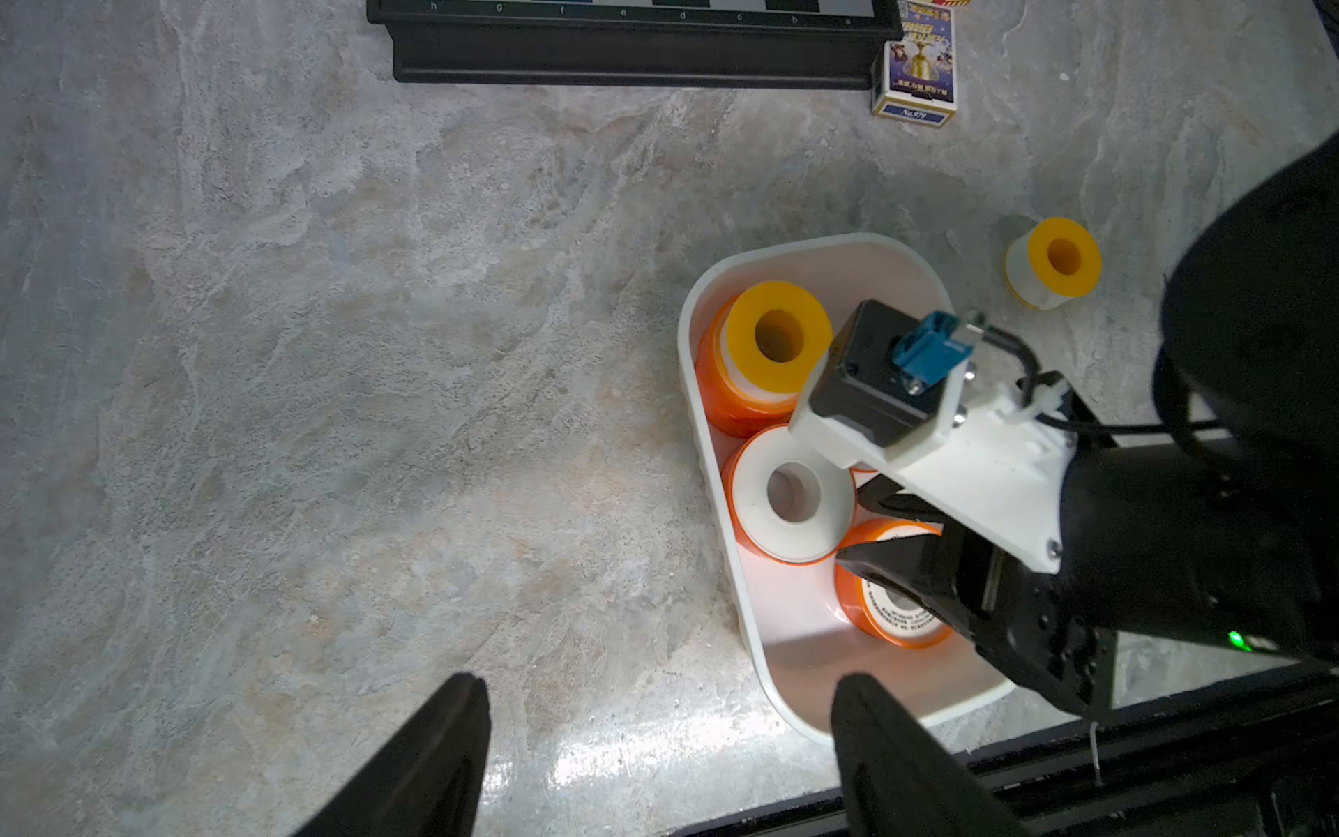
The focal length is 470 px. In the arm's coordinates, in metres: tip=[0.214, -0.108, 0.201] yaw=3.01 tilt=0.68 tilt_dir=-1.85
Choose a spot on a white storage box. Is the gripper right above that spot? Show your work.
White storage box: at (697, 406)
Going straight down, the gripper lands at: (626, 581)
Gap right in the image: about 0.035 m
Gap up in the image: about 0.088 m
Image right, in the arm's axes = (cos(yaw), sin(yaw)) = (cos(3.01), sin(3.01)) = (-0.991, 0.131)
Image up, in the arm's axes = (-sin(yaw), cos(yaw)) = (-0.131, -0.991)
Move = gap right * image right + gap up * image up = 0.035 * (-0.991, 0.131) + 0.088 * (-0.131, -0.991) = (-0.046, -0.083) m
Target = tip + move = (0.214, -0.108) + (-0.046, -0.083) = (0.168, -0.191) m
Distance to move = sqrt((-0.046)^2 + (-0.083)^2) = 0.095 m
Lined up (within 0.02 m)? 0.095 >= 0.02, so no
